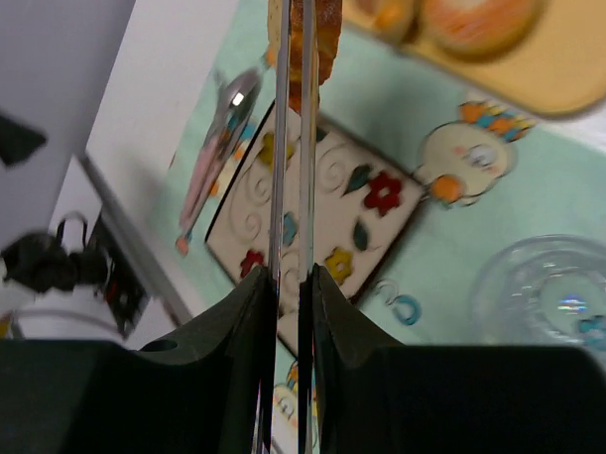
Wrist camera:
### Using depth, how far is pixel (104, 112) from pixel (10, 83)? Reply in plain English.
The estimated distance from pixel (10, 83) to pixel (104, 112) is 15.0 cm.

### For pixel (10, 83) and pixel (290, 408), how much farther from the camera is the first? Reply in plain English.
Taking pixel (290, 408) as the reference, pixel (10, 83) is farther away by 28.1 cm.

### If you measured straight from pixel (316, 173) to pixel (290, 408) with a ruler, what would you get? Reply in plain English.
distance from pixel (316, 173) to pixel (290, 408) is roughly 24.6 cm

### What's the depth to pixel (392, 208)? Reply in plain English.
In this image, the depth of pixel (392, 208) is roughly 33.2 cm.

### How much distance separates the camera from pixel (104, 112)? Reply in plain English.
The distance from the camera to pixel (104, 112) is 74.8 cm.

